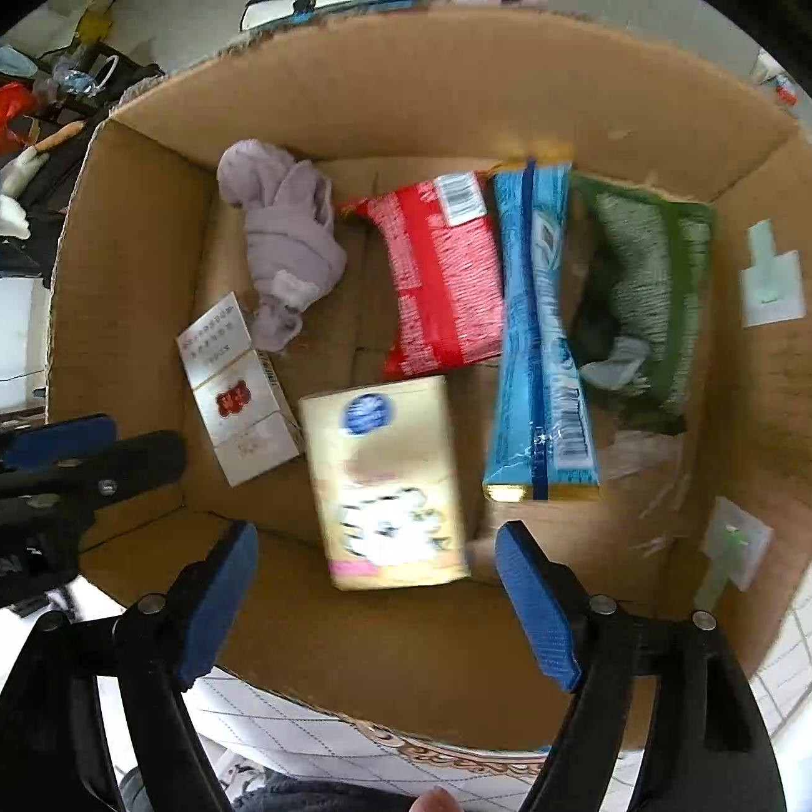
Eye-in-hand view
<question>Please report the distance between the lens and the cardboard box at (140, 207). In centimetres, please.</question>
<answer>About 16.1 centimetres.</answer>
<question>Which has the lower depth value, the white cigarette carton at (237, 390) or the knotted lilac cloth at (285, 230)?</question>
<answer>The knotted lilac cloth.</answer>
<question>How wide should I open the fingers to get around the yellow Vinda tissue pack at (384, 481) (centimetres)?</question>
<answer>About 6.0 centimetres.</answer>
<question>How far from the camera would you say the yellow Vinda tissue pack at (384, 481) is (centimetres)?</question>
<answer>About 15.3 centimetres.</answer>
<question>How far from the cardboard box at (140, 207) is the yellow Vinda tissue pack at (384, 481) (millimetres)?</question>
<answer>About 198 millimetres.</answer>
